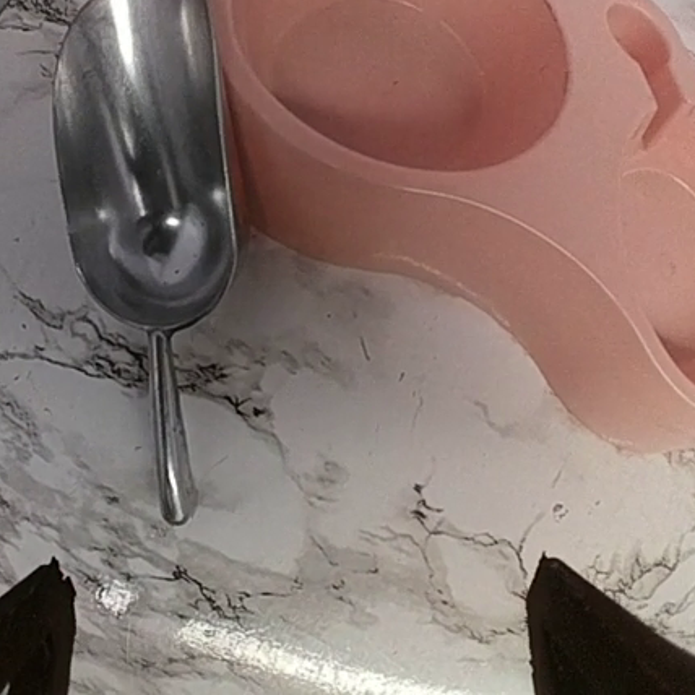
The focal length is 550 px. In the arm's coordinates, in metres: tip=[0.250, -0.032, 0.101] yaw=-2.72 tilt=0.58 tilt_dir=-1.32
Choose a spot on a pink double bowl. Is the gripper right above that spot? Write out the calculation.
Pink double bowl: at (473, 119)
Going straight down, the gripper lands at: (270, 503)
Gap right in the image: about 0.086 m
Gap up in the image: about 0.150 m
Image right, in the arm's axes = (cos(yaw), sin(yaw)) = (cos(-2.72), sin(-2.72)) = (-0.912, -0.409)
Image up, in the arm's axes = (-sin(yaw), cos(yaw)) = (0.409, -0.912)
Move = gap right * image right + gap up * image up = 0.086 * (-0.912, -0.409) + 0.150 * (0.409, -0.912) = (-0.017, -0.172) m
New position = tip + move = (0.250, -0.032) + (-0.017, -0.172) = (0.233, -0.204) m
Length of the move = sqrt((-0.017)^2 + (-0.172)^2) = 0.173 m
Lined up (within 0.02 m)? 0.173 >= 0.02, so no
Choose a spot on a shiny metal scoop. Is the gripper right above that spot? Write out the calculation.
Shiny metal scoop: at (138, 103)
Going straight down, the gripper lands at: (270, 503)
Gap right in the image: about -0.042 m
Gap up in the image: about 0.125 m
Image right, in the arm's axes = (cos(yaw), sin(yaw)) = (cos(-2.72), sin(-2.72)) = (-0.912, -0.409)
Image up, in the arm's axes = (-sin(yaw), cos(yaw)) = (0.409, -0.912)
Move = gap right * image right + gap up * image up = -0.042 * (-0.912, -0.409) + 0.125 * (0.409, -0.912) = (0.089, -0.097) m
New position = tip + move = (0.250, -0.032) + (0.089, -0.097) = (0.339, -0.129) m
Length of the move = sqrt(0.089^2 + (-0.097)^2) = 0.132 m
Lined up (within 0.02 m)? 0.132 >= 0.02, so no
